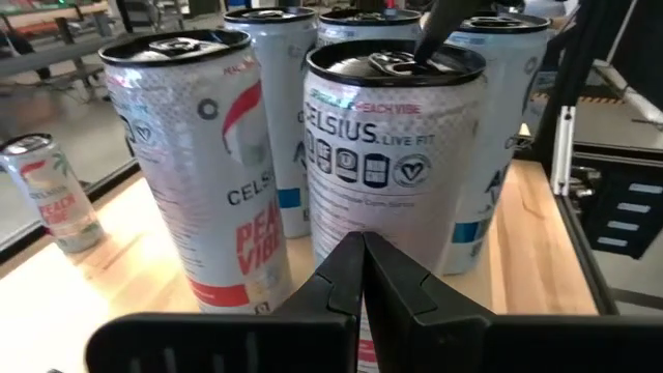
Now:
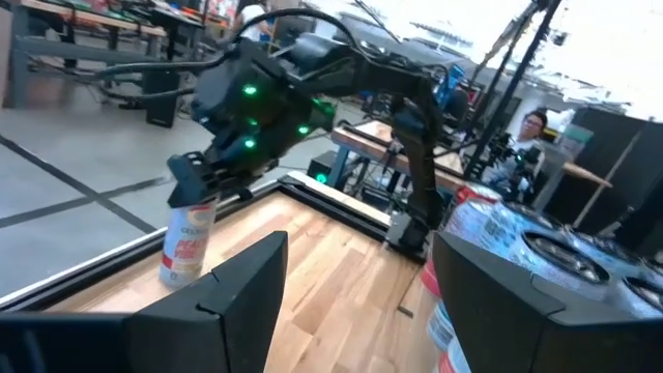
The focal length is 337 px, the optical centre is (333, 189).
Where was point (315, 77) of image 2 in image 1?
moved
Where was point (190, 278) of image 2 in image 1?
[83, 239]
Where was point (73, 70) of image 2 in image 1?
[46, 81]
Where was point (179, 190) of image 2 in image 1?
moved
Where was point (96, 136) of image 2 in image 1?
[94, 135]
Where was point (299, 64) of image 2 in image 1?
moved
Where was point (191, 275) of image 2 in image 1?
[82, 236]
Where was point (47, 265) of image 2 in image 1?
hidden
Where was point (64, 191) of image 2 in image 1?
hidden
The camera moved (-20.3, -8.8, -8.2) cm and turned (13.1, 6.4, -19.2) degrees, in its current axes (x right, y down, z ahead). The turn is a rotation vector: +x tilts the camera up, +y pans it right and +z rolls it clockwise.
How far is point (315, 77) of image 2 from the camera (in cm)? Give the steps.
Match in image 1: it moved, so can't triangulate
Depth by eye ≈ 33.9 cm
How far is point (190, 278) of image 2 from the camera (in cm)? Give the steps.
Match in image 1: (83, 239)
Lens distortion: small
With the camera's turn undone = (83, 239) rotated by (-13.1, -6.4, 19.2) degrees = (-7, 223)
Parallax in x = -7 - 190 = -197 px
Pixels from centre = -7 - 333 = -340 px
Depth = (focal length · move right - pixels from centre · move ahead) / parallax = (337 · (-20.3) - (-340) · (-8.2)) / (-197) = (-6841.1 - 2788) / (-197) = -9629.1 / (-197) = 48.9 cm
